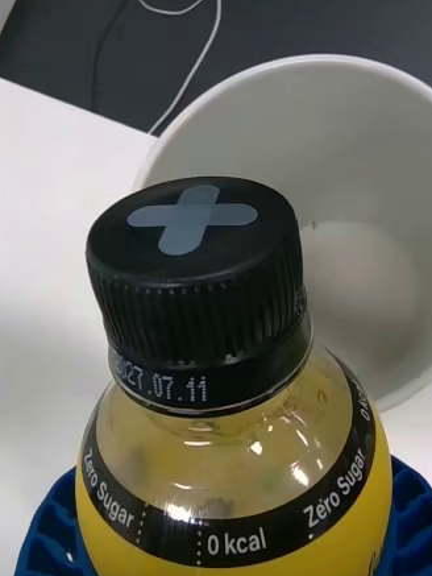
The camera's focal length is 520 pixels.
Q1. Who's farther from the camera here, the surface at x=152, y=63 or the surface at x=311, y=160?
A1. The surface at x=152, y=63

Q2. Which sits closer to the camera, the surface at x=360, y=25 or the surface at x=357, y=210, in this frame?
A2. The surface at x=357, y=210

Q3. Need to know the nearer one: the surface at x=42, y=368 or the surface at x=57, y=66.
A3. The surface at x=42, y=368

